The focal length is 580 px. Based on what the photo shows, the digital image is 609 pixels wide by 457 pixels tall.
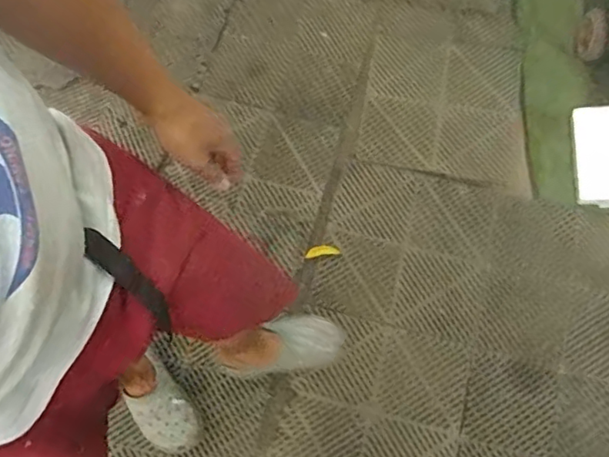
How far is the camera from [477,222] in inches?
57.10

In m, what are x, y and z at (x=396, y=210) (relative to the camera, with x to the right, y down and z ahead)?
(0.231, -0.045, 1.457)

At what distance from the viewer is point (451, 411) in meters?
1.31

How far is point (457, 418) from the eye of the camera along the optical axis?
51.35 inches

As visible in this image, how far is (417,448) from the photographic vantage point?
128.9 cm

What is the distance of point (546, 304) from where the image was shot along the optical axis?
4.505 feet

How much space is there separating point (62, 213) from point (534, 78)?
145.8 centimetres

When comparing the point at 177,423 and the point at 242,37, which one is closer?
the point at 177,423

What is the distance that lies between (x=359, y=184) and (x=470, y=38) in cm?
54.1

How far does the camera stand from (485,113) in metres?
1.55

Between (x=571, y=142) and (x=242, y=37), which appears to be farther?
(x=242, y=37)

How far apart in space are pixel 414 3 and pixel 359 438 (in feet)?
3.96

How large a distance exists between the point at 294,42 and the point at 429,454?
1.13 m

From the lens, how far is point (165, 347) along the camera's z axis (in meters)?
1.34

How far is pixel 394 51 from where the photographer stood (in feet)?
5.34

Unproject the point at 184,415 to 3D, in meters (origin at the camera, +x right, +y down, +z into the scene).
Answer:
(-0.261, 0.406, 1.253)

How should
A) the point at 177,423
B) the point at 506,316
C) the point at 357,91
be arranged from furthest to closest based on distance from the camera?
the point at 357,91, the point at 506,316, the point at 177,423

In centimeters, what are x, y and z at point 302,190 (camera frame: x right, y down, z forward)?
(-0.4, -9.7, 148.4)

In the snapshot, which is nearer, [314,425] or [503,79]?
[314,425]

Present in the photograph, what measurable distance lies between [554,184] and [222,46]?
95.9 cm

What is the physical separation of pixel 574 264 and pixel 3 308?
134.1 cm

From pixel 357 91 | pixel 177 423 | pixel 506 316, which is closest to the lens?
pixel 177 423

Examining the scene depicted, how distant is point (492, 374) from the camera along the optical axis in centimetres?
132.0
